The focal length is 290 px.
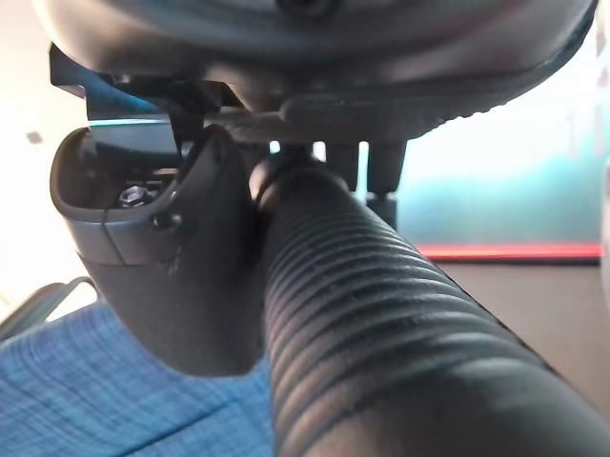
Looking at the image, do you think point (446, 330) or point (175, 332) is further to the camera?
point (175, 332)

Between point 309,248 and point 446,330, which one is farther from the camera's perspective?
point 309,248

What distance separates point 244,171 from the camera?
0.072m

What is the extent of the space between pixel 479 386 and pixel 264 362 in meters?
0.073

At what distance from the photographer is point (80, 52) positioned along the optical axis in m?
0.047

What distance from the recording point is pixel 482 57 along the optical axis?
4.9 cm

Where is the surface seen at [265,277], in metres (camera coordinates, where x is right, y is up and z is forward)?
(-0.010, -0.010, 0.072)

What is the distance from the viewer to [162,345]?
0.073 meters

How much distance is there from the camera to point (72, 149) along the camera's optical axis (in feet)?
0.198

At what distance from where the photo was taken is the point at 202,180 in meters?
0.058

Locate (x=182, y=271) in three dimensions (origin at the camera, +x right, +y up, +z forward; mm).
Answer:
(-26, -7, 60)

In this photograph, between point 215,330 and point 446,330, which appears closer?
point 446,330

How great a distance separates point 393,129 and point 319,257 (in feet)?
0.115

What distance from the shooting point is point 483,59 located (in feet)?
0.161

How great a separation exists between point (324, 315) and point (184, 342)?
41 mm

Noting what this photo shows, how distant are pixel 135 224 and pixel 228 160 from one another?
0.93 inches

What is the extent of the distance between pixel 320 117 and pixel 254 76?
1.8 cm

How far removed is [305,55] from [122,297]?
2.38 inches

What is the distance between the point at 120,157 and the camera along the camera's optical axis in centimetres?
5.8

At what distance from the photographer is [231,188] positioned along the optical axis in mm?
66

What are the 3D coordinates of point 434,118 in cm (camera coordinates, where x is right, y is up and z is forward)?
(2.8, 2.5, 6.2)
